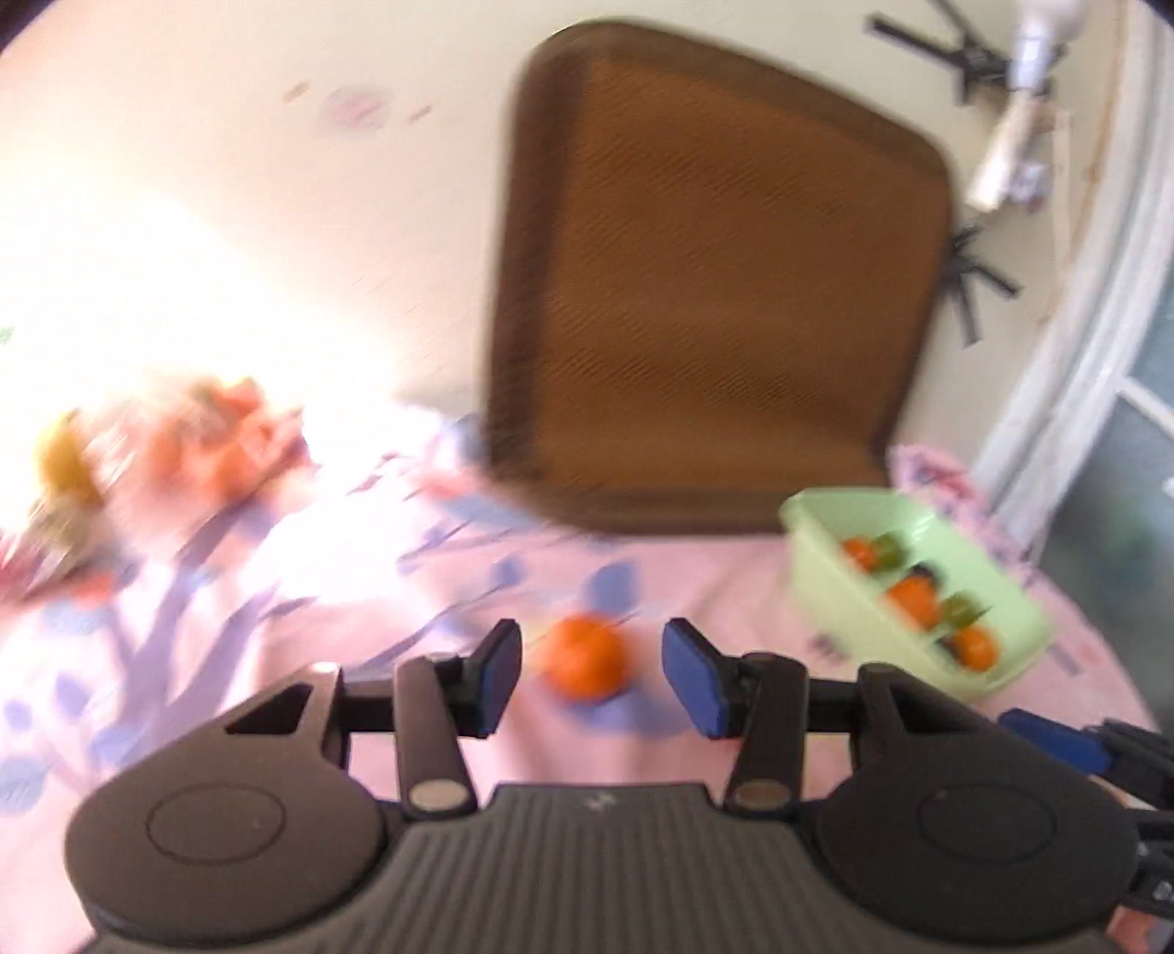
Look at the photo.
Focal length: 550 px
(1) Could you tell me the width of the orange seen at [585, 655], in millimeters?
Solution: Roughly 39 millimeters.
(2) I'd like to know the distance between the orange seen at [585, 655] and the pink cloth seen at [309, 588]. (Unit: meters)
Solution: Roughly 0.129 meters.
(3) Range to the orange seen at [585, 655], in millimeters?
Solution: Roughly 209 millimeters.
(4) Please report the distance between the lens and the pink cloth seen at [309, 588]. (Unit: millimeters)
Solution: Roughly 223 millimeters.
